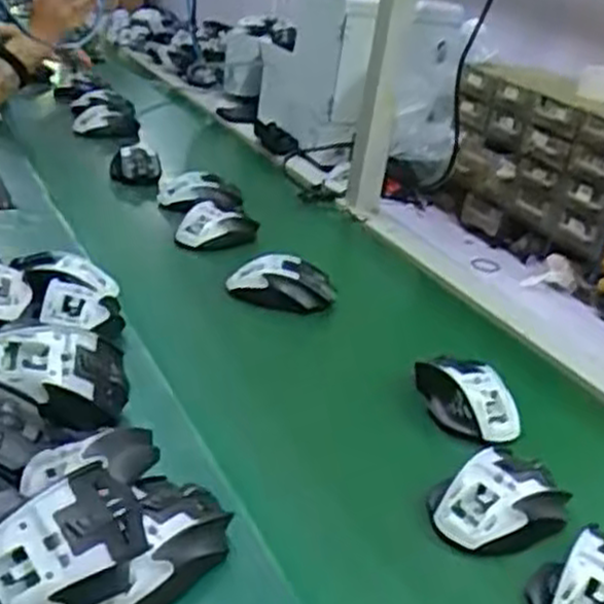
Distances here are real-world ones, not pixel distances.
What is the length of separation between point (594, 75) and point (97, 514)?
863mm

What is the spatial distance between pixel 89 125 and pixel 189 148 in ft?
0.801

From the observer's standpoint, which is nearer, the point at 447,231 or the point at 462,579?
the point at 462,579

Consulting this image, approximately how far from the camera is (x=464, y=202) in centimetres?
119.8

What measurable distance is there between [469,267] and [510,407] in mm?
375

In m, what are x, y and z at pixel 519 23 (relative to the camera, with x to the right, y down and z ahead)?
(0.318, -0.409, 1.212)

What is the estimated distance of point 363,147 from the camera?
123.2 cm

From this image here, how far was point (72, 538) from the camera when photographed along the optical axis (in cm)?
43.6

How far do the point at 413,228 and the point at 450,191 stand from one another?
0.112m

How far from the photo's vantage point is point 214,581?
0.528 m

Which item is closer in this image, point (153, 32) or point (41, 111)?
point (41, 111)

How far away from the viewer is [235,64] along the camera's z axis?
5.156 feet

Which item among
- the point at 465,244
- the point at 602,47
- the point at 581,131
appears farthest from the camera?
the point at 602,47

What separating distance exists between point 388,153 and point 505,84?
217 millimetres

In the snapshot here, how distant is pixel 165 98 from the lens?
65.29 inches

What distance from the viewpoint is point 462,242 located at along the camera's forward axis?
3.796 ft

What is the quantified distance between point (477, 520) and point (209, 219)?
554 millimetres

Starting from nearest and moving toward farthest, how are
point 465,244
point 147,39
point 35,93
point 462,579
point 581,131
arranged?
point 462,579 → point 581,131 → point 465,244 → point 35,93 → point 147,39

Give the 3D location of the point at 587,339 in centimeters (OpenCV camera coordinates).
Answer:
(32.4, 4.2, 94.9)

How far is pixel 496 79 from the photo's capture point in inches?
44.05

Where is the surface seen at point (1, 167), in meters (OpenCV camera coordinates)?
(-0.460, -0.206, 1.252)

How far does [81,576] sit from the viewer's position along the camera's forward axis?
0.429 meters
